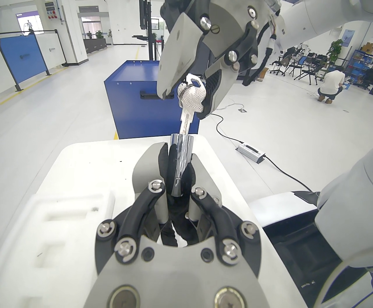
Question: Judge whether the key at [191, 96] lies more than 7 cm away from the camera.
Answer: Yes.

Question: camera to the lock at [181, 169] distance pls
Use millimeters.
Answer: 108 mm.

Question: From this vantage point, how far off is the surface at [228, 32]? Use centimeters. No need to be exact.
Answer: 11 cm.

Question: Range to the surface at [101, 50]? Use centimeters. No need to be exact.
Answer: 597 cm.

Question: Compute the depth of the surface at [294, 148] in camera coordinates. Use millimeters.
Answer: 1669 mm.

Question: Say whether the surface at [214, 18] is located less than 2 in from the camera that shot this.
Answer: No.

